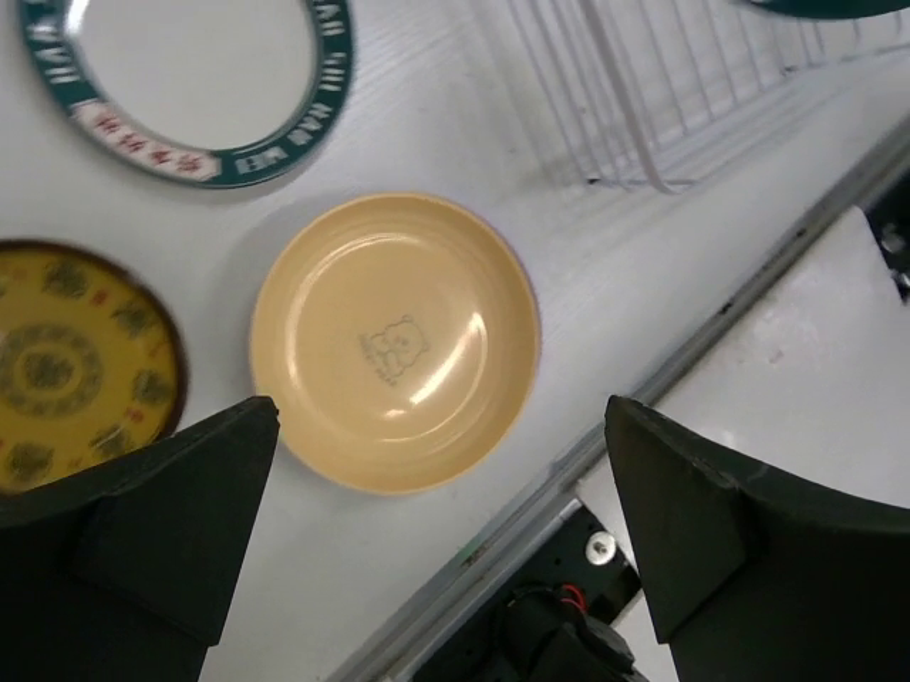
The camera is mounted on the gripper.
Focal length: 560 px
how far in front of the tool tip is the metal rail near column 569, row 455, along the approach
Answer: 13.9 centimetres from the fingertips.
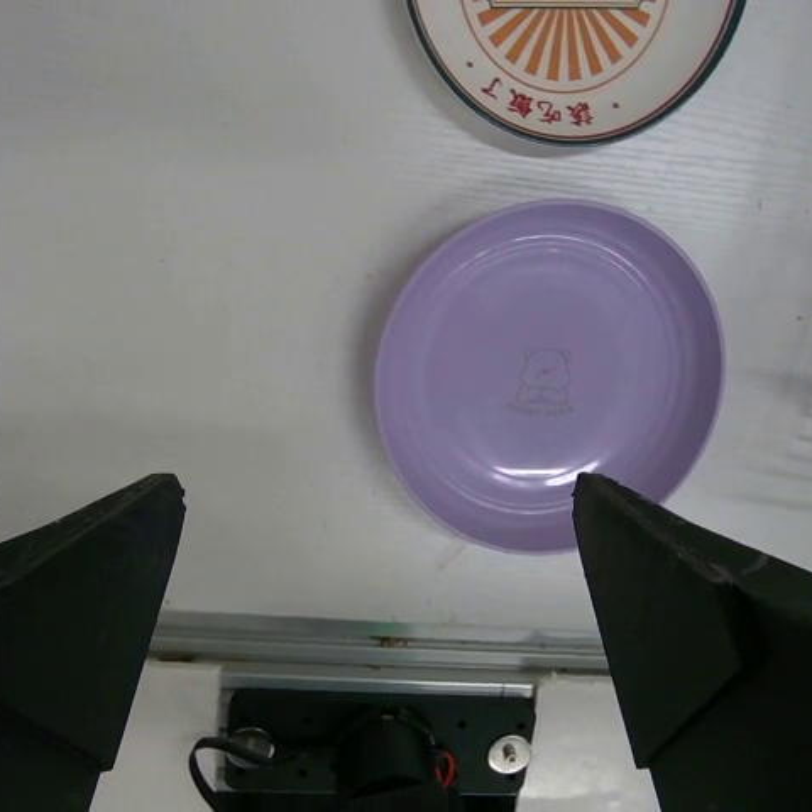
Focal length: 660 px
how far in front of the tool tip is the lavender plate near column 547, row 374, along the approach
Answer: 17.7 centimetres from the fingertips.
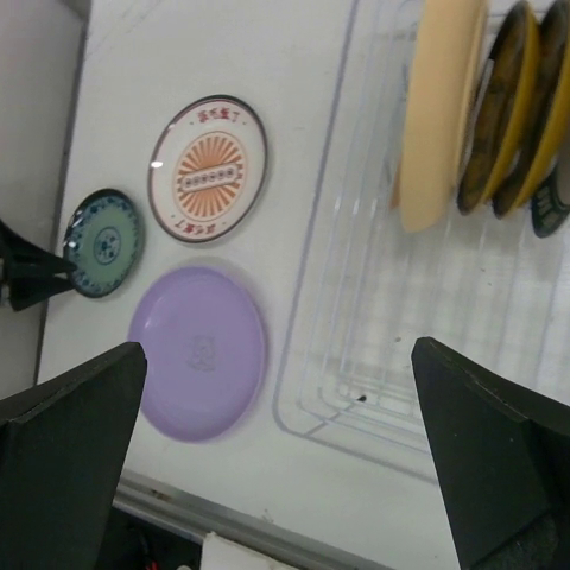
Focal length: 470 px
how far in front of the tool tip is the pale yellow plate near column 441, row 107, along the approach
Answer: 14.8 centimetres from the fingertips.
